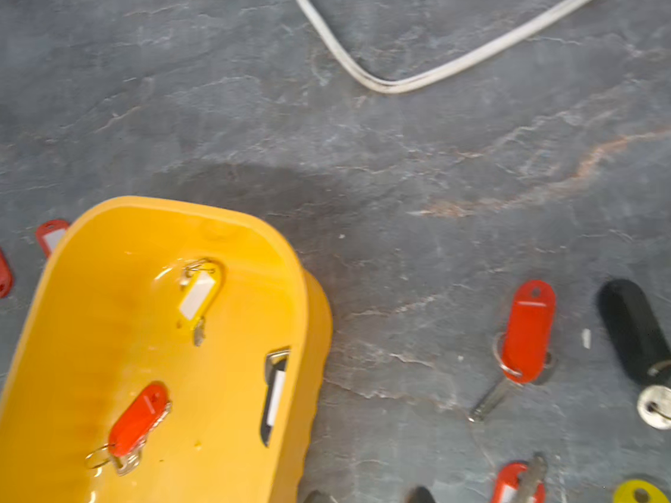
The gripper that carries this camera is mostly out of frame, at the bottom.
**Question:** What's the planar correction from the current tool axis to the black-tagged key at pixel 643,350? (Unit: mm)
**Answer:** right 129 / down 28

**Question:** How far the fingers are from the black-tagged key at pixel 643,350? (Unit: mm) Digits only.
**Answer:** 160

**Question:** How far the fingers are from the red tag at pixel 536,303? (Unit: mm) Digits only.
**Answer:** 138

